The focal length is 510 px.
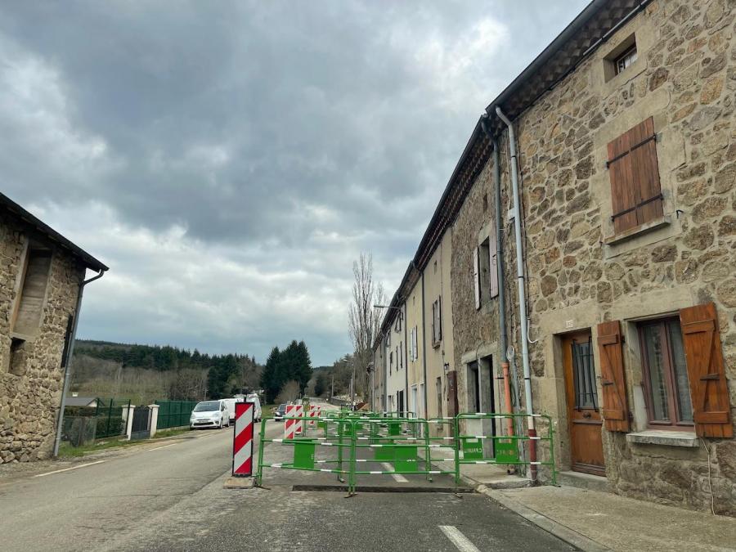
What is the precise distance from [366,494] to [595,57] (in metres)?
7.40

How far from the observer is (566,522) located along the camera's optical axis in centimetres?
543

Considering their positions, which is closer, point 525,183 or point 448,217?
point 525,183

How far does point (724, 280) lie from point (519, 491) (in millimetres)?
4006

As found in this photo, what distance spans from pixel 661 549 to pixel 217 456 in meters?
10.9

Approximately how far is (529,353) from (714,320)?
3.50m

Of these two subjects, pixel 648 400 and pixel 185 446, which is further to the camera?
pixel 185 446

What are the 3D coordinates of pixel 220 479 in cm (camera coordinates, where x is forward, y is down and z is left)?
(867, 345, 250)

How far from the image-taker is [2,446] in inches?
449

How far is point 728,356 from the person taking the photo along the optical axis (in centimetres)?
561

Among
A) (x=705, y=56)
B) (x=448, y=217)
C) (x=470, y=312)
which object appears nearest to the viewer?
(x=705, y=56)

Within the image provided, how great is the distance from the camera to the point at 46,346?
13.1 meters

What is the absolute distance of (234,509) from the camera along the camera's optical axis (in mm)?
6035

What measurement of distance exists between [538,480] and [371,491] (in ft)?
8.98

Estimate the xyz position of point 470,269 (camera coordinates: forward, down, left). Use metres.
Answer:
(13.09, -0.17, -2.62)

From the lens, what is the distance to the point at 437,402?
1762 cm

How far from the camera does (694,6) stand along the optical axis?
6.42 m

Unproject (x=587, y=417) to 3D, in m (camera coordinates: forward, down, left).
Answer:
(7.85, 2.17, -3.36)

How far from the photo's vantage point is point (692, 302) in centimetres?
605

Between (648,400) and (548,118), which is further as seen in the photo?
(548,118)

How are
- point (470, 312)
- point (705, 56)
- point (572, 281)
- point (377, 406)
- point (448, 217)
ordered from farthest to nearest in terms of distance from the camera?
point (377, 406) → point (448, 217) → point (470, 312) → point (572, 281) → point (705, 56)

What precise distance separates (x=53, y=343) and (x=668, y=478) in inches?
548

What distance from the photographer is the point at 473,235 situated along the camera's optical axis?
42.0 ft
